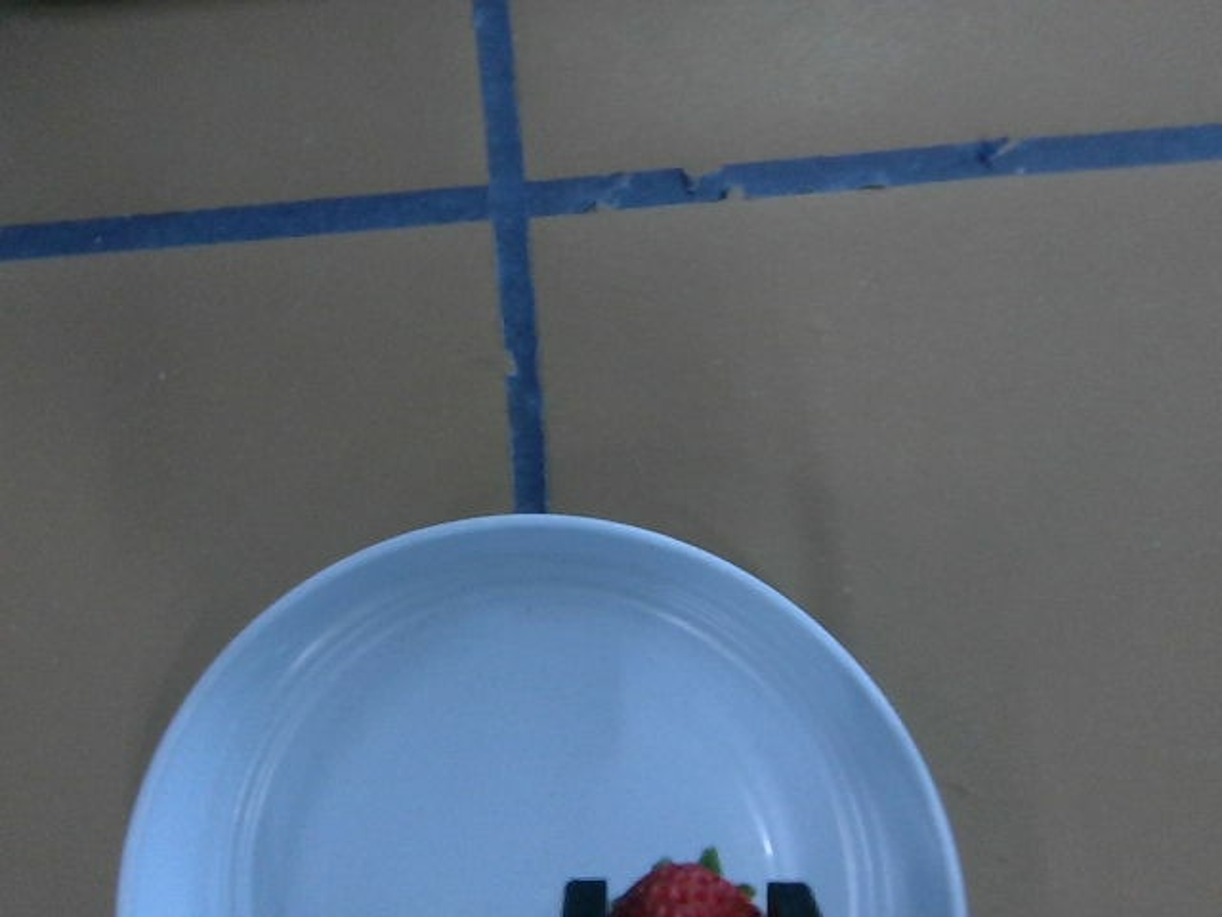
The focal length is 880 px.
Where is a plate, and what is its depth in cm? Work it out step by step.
Pixel: (499, 707)
Endpoints: (178, 716), (894, 716)
Size in the image = 894 − 178 = 716 px
Real size ≈ 17.2 cm
Depth = focal length × real size / size in the image = 880 × 17.2 / 716 = 21.1 cm
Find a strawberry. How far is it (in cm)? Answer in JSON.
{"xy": [676, 889], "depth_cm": 16.4}
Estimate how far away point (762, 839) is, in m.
0.229
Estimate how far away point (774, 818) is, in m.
0.228
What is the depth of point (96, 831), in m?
0.239
